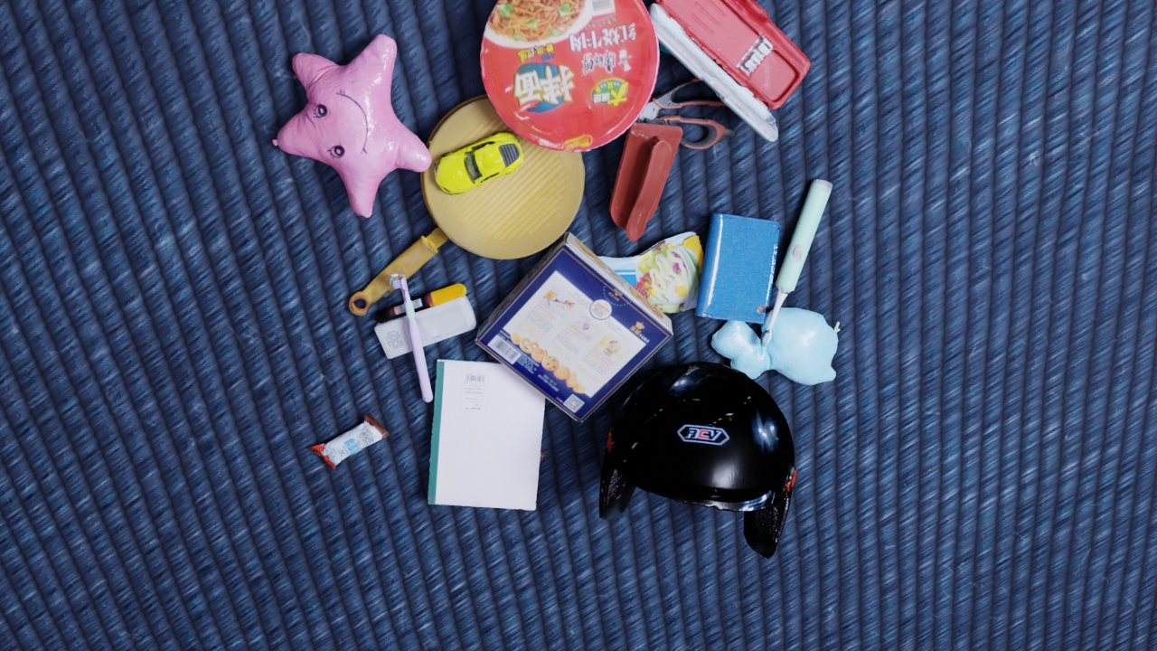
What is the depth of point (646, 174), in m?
0.949
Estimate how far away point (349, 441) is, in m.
1.105
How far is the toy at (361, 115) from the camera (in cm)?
94.6
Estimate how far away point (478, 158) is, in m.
0.927
